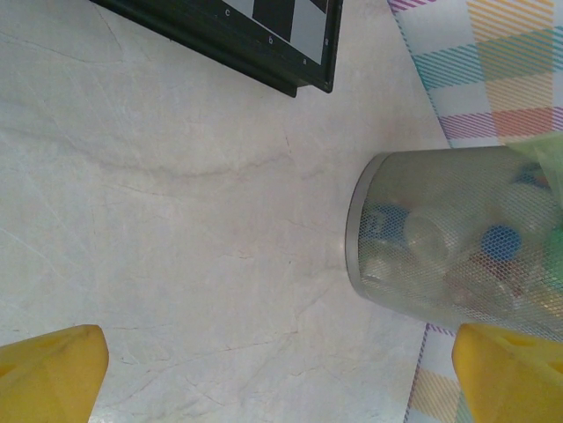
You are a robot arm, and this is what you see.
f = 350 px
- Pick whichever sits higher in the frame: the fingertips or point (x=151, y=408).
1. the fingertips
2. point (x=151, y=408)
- 1
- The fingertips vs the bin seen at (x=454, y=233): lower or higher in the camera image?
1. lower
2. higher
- 1
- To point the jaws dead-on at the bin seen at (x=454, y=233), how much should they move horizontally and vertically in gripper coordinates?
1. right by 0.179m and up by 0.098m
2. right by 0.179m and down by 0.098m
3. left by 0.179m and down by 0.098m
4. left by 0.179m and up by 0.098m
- 2
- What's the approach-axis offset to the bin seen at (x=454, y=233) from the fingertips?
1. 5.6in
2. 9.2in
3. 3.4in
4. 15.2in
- 2
